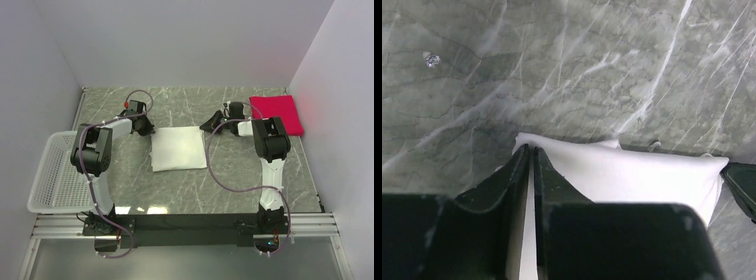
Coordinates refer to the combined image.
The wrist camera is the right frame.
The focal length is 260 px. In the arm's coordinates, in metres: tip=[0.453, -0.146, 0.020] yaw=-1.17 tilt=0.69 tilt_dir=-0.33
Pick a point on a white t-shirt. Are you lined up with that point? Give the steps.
White t-shirt: at (629, 173)
Where the gripper would land, going straight down: (525, 147)
Gap right in the picture ≈ 0.087 m
Gap up in the picture ≈ -0.042 m
Picture right, in the arm's axes = (cos(yaw), sin(yaw)) = (cos(-1.17), sin(-1.17)) = (0.390, -0.921)
Picture up, in the arm's axes = (-sin(yaw), cos(yaw)) = (0.921, 0.390)
Move = gap right × picture right + gap up × picture up = 0.087 × (0.390, -0.921) + (-0.042) × (0.921, 0.390) = (-0.005, -0.097) m
New position = tip + move = (0.453, -0.146) + (-0.005, -0.097) = (0.448, -0.243) m
Length of the move = √((-0.005)² + (-0.097)²) = 0.097 m
Lined up (within 0.02 m)? 0.097 ≥ 0.02, so no
